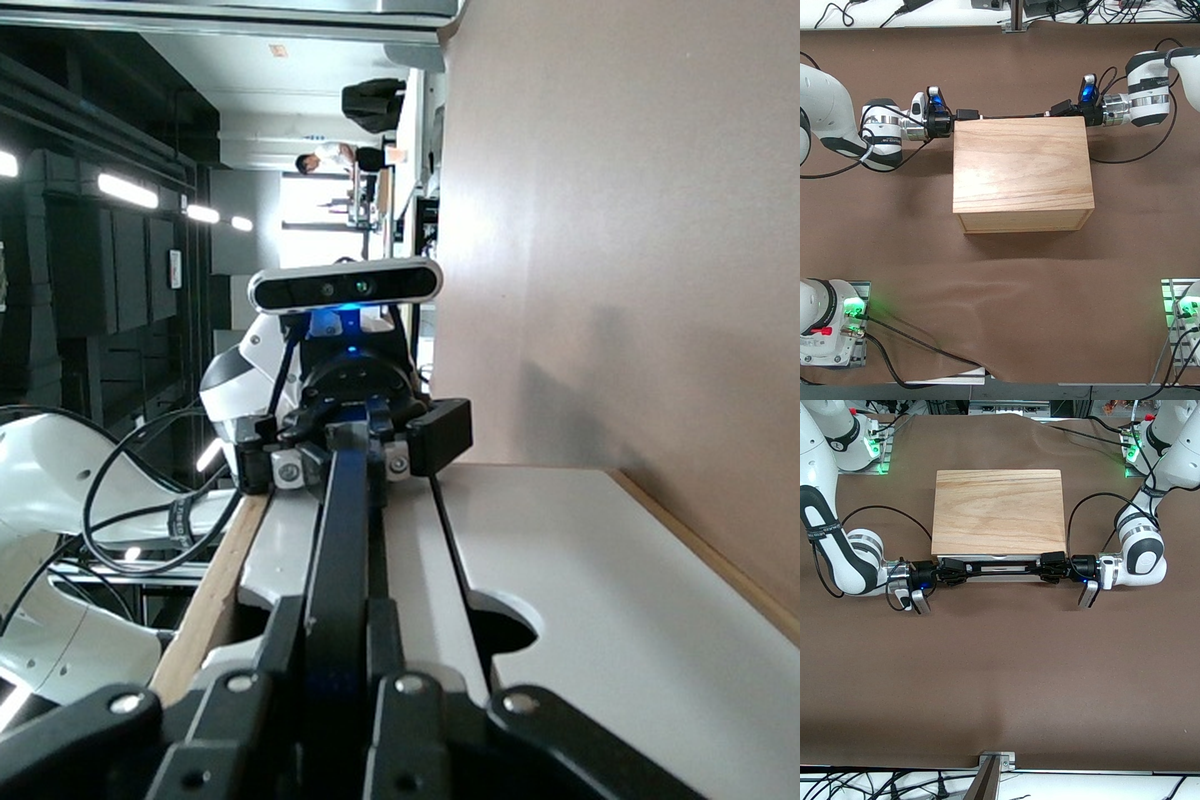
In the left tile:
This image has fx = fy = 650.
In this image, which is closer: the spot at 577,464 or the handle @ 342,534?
The handle @ 342,534
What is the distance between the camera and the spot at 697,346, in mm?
Roughly 303 millimetres
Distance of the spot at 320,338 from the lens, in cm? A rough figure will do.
Roughly 35 centimetres
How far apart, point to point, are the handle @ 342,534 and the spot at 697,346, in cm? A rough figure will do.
Roughly 21 centimetres
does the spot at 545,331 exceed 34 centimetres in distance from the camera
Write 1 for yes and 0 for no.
1
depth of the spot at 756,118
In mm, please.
Roughly 263 millimetres
